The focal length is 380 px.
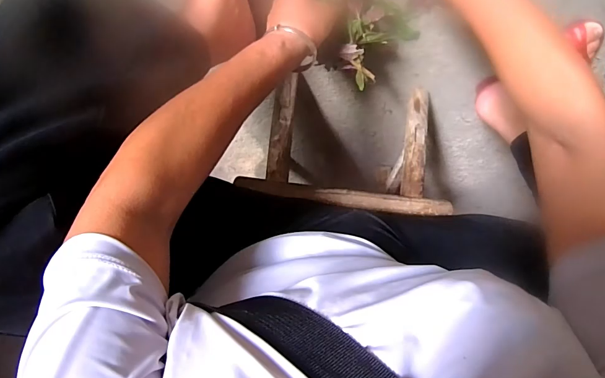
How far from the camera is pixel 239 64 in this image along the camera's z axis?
0.29m

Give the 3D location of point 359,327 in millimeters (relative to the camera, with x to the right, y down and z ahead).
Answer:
(25, 64, 167)

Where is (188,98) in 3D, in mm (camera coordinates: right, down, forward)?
(-79, -60, 247)

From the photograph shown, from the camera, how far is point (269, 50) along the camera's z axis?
30.8 centimetres

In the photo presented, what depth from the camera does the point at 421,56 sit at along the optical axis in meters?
0.49

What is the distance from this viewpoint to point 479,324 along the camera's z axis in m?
0.16

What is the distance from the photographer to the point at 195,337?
0.509 ft

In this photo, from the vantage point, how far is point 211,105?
254mm

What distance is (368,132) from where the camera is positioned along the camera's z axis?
2.068ft

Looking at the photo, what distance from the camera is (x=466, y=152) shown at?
661mm

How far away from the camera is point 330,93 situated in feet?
1.87
